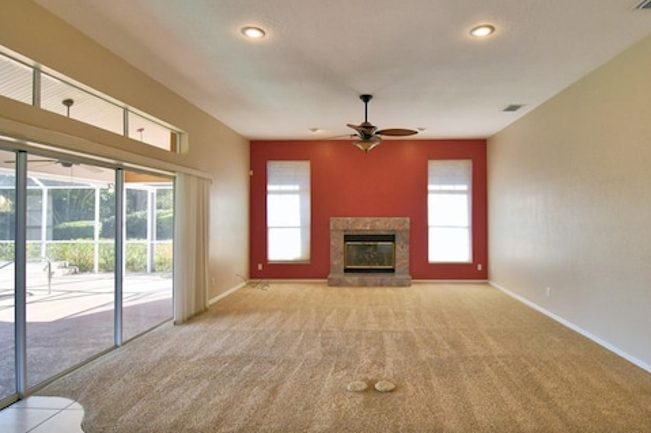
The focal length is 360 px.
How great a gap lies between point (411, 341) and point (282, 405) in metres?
1.77

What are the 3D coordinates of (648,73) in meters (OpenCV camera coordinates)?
(2.87, -1.27, 2.85)

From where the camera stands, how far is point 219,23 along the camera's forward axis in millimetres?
3004

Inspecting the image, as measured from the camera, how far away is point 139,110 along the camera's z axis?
4.05 meters

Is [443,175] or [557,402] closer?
[557,402]

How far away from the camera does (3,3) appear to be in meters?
2.62

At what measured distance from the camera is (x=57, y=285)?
384 centimetres

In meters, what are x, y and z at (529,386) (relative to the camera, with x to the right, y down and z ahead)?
(1.68, 1.39, 2.78)

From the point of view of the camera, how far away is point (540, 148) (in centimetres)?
487

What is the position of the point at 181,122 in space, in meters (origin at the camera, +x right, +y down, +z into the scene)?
(-1.85, -1.23, 4.88)

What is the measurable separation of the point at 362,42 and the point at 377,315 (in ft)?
11.5

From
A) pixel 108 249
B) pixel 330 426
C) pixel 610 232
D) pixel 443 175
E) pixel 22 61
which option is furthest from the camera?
pixel 443 175

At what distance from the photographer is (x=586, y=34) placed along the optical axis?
2856mm

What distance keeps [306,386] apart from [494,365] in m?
1.73

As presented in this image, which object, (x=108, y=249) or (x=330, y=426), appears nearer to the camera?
(x=330, y=426)

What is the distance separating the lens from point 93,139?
11.3ft

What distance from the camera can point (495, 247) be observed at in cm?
670

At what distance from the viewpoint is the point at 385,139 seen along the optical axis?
23.6 ft

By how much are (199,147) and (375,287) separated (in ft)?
13.3

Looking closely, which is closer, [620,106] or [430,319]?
[620,106]

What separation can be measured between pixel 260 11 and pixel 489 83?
9.08 ft

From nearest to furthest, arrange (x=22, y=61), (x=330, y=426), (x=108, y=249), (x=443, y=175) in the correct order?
(x=330, y=426) < (x=22, y=61) < (x=108, y=249) < (x=443, y=175)

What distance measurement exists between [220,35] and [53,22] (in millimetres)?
1211
